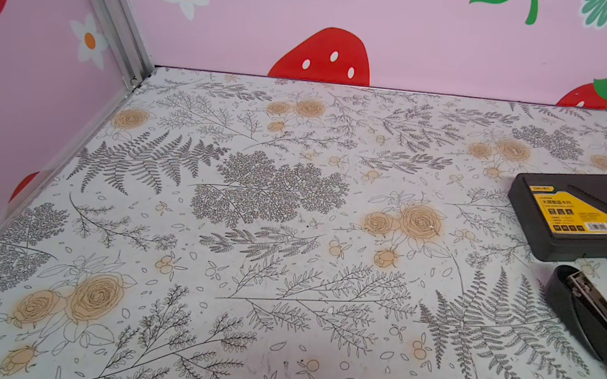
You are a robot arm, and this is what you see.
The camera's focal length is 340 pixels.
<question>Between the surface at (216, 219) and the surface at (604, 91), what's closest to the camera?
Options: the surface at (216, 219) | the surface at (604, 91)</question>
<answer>the surface at (216, 219)</answer>
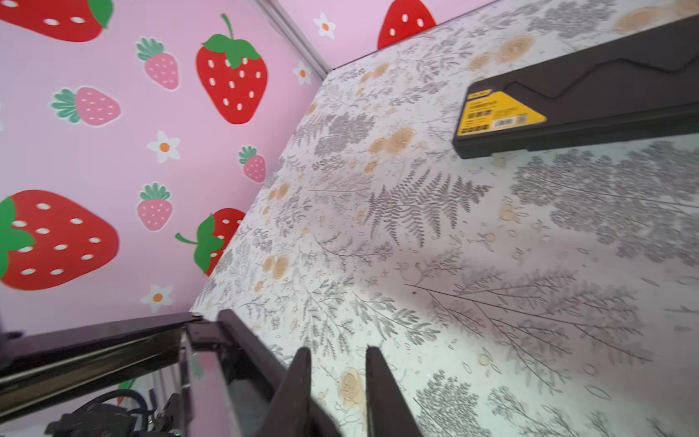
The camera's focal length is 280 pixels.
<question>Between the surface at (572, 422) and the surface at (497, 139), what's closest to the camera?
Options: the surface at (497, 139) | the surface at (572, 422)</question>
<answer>the surface at (572, 422)</answer>
